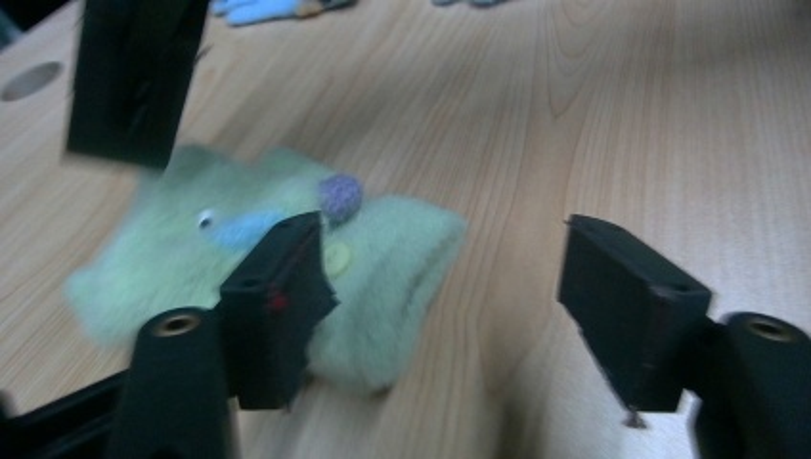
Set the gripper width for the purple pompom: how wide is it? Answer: about 1.7 cm
